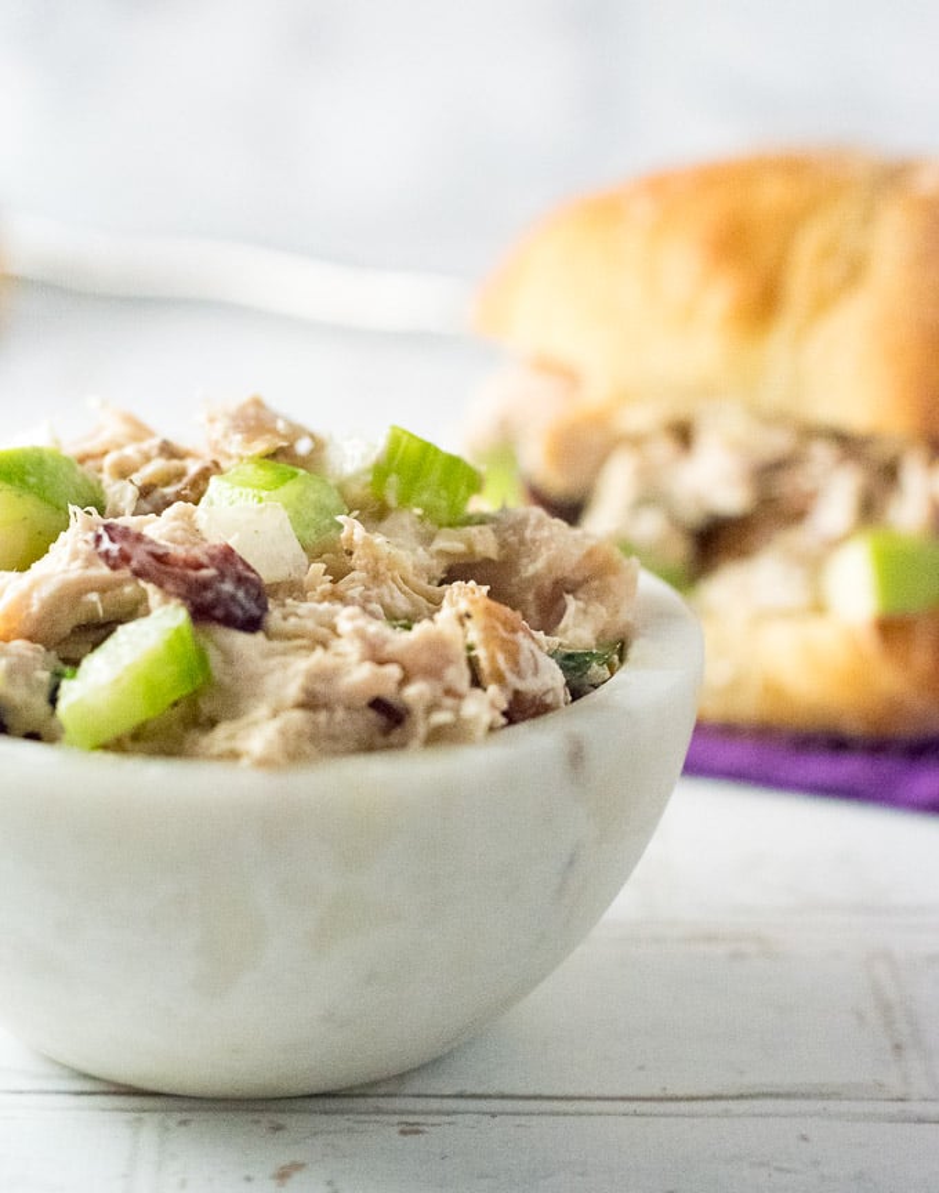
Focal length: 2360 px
The spot at (417, 887) has a depth from the camera of 218mm.
The dried cranberry near (189, 575) sits 224mm from the camera.
In this photo, of the spot at (575, 1021) and the spot at (127, 992), the more distant one is the spot at (575, 1021).
The camera's distance to the spot at (218, 432) comes out to 255mm.
Measured in 3D, the distance from the spot at (218, 432) to the dried cranberry near (189, 575) is 35mm.
The estimated distance from the spot at (127, 992) to the spot at (575, 1021) is 59mm.
